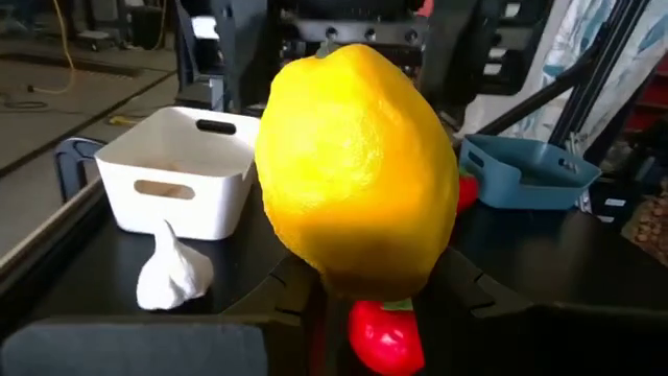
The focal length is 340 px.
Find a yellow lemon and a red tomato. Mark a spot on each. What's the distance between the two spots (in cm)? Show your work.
Yellow lemon: pixel (356, 161), depth ≈ 6.6 cm
Red tomato: pixel (383, 337), depth ≈ 23.1 cm
Offset across the image ≈ 11.0 cm
Depth offset = 23.1 − 6.6 = 16.5 cm
Straight-line distance = √(offset across the image² + depth offset²) = √(11.0² + 16.5²) = 19.8 cm
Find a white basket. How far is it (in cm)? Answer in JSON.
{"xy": [191, 187], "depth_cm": 32.9}
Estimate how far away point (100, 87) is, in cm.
344.1
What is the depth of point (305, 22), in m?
0.171
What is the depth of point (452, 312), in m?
0.060
